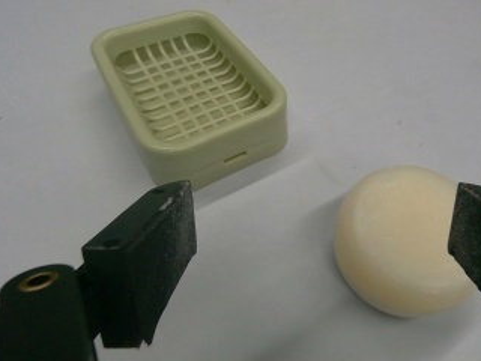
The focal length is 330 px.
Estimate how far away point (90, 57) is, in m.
0.242
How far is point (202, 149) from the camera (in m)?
0.162
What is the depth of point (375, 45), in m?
0.278
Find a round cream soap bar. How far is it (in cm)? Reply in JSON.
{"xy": [399, 239], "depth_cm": 13.5}
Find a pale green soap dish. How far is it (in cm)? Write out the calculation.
Position in the image: (191, 94)
Edge pixels: (128, 124), (255, 60)
Size in pixels = sqrt((255 - 128)**2 + (124 - 60)**2) = 142 px
Actual size ~ 8.4 cm
Depth = focal length * actual size / size in pixels = 330 * 8.4 / 142 = 19.5 cm
